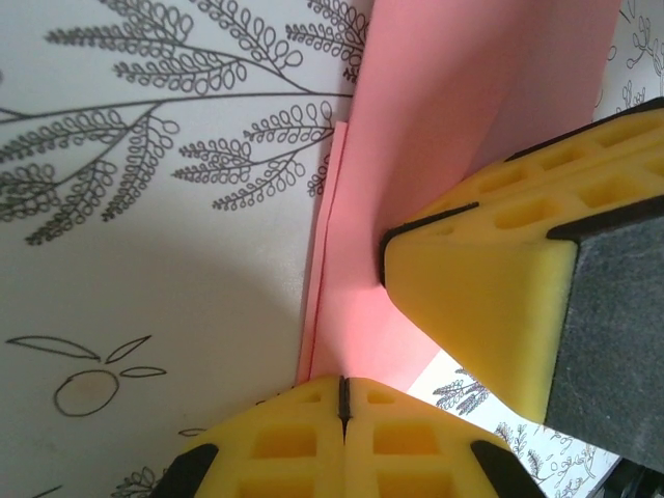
From the lens, point (181, 224) is about 6.5 cm away.
In this image, the depth of point (384, 340) is roughly 9.9 cm.
From point (162, 396) to point (382, 350) it is 5.1 cm.
Of the pair point (469, 406) and point (162, 396), the one farther out is point (469, 406).
Taking depth into account, point (181, 224) and point (469, 406) are 11.4 cm apart.
Looking through the camera, point (365, 34) is about 7.6 cm away.
Point (382, 350) has a depth from the camera of 10.0 cm.
The camera sees point (103, 94) at a depth of 5.4 cm.
